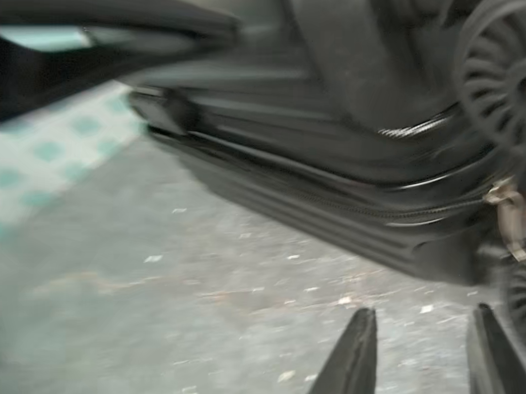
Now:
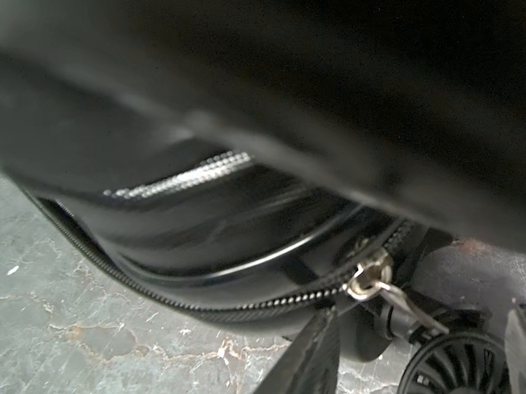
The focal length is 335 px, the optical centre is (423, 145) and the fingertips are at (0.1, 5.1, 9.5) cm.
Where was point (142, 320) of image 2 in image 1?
[274, 284]
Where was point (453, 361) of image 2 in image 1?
out of view
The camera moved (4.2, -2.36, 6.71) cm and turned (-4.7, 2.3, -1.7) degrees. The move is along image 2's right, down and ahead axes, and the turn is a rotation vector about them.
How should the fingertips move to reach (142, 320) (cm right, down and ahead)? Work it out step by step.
Match in image 1: (274, 284)
Lens distortion: small
Corrected for the turn = (274, 284) rotated by (4.7, -2.3, 1.7) degrees = (259, 250)
Disparity in x = 259 - 142 = 117 px
Pixels from centre = 259 - 423 = -164 px
Depth = (focal length * move right - pixels from centre * move ahead) / disparity = (335 * 4.2 - (-164) * 6.71) / 117 = (1407 - (-1100.44)) / 117 = 2507.44 / 117 = 21.4 cm
Right of the camera ≈ -18.0 cm
Down from the camera ≈ 10.6 cm
Offset = (right, down, depth) - fingertips = (-18.0, 10.6, 21.4) - (0.1, 5.1, 9.5) = (-18.1, 5.5, 11.9) cm
Between the fingers? no
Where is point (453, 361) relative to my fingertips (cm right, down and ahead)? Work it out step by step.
Match in image 1: out of view, so can't triangulate
Depth ≈ 11.9 cm
Right of the camera ≈ 1.1 cm
Down from the camera ≈ 7.2 cm
Offset = (right, down, depth) - fingertips = (1.1, 7.2, 11.9) - (0.1, 5.1, 9.5) = (1.0, 2.1, 2.4) cm
Between the fingers? no
